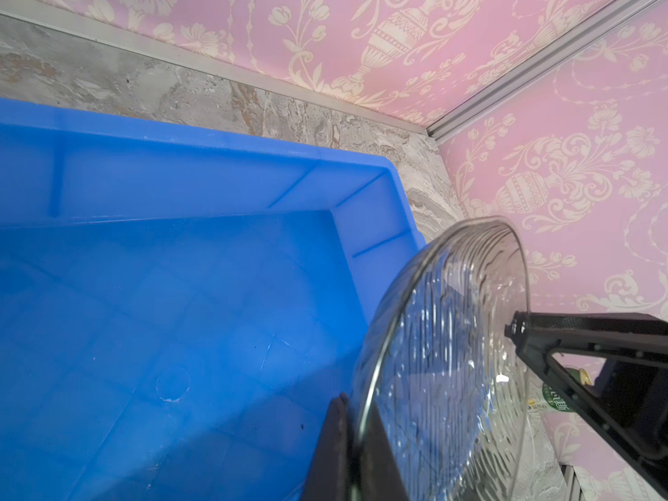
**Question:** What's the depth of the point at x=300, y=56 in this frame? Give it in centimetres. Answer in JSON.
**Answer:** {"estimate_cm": 38.2}

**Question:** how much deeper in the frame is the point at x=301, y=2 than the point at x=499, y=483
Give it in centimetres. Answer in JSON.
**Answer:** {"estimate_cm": 16.0}

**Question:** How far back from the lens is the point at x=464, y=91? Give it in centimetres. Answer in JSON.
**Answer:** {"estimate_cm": 59.2}

